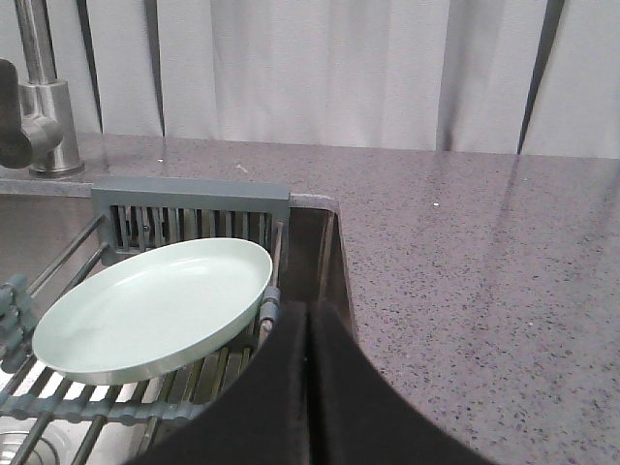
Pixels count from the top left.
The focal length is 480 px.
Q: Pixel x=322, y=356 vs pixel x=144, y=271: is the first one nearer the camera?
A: yes
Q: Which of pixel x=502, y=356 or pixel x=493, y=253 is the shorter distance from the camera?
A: pixel x=502, y=356
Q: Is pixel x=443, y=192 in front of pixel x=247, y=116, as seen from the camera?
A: yes
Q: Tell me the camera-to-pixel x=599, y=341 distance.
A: 0.291 meters
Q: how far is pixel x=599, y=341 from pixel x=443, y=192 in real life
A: 0.245 meters
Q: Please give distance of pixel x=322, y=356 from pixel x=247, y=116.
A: 0.583 meters
